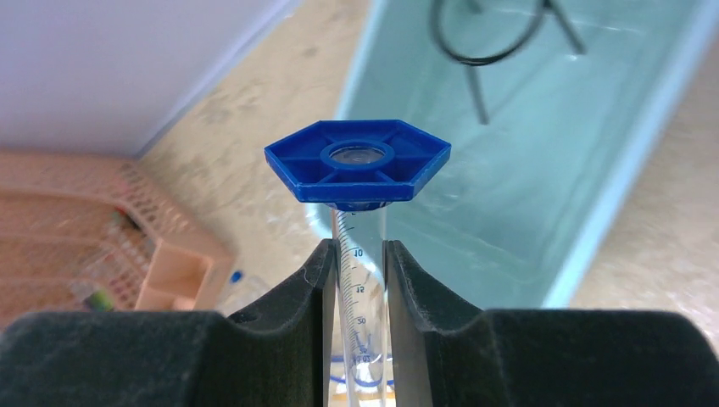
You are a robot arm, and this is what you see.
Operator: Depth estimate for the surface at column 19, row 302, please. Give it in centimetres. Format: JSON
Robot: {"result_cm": 62.9}
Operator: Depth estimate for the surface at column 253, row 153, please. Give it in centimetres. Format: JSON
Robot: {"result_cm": 55.2}
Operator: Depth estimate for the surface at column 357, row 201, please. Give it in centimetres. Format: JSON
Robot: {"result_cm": 10.1}
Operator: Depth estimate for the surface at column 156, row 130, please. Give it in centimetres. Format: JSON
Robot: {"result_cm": 66.0}
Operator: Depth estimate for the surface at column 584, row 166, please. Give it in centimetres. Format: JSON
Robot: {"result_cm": 34.7}
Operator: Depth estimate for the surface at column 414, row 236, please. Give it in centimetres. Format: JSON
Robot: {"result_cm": 43.3}
